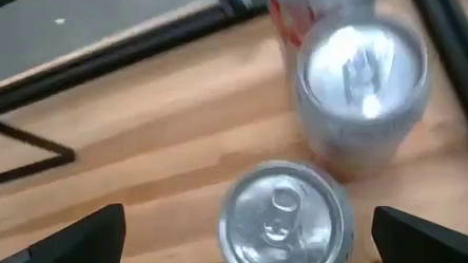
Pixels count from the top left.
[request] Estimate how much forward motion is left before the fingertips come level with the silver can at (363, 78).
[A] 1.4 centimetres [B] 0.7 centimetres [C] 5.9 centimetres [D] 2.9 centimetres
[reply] [C]
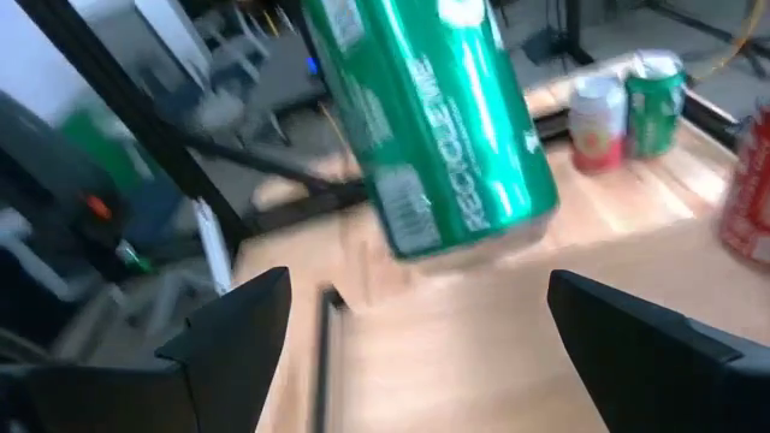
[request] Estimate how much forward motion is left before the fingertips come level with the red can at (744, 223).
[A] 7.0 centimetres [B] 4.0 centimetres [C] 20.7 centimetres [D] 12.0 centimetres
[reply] [D]
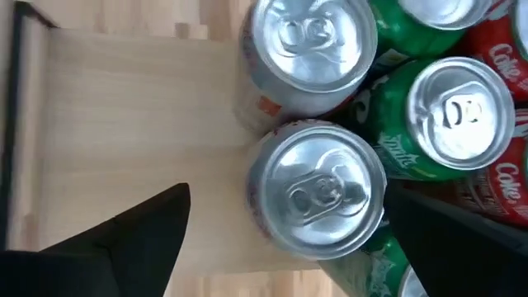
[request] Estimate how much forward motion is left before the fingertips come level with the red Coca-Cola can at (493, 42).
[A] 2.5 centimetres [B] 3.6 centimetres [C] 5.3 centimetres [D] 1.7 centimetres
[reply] [C]
